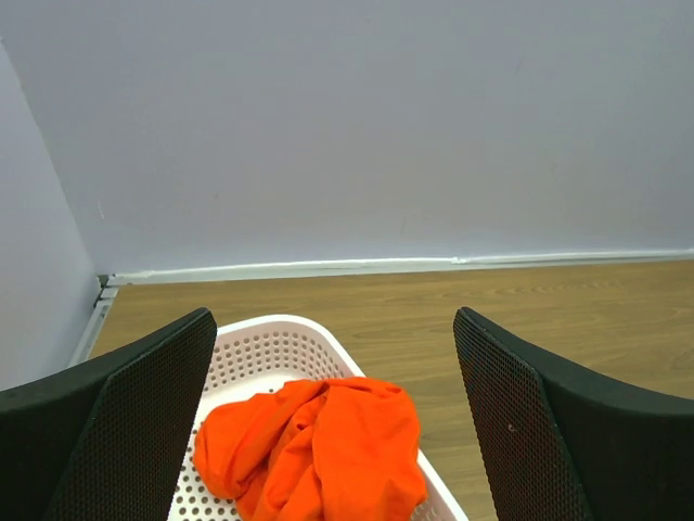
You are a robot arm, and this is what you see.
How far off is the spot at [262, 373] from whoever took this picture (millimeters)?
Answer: 524
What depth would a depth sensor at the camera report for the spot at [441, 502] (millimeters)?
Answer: 349
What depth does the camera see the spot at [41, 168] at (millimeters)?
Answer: 555
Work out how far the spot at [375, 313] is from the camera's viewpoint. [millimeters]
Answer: 650
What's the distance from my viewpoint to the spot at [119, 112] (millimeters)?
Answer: 555
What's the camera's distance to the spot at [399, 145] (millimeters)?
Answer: 637
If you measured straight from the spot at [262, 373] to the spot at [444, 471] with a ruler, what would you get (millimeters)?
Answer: 238
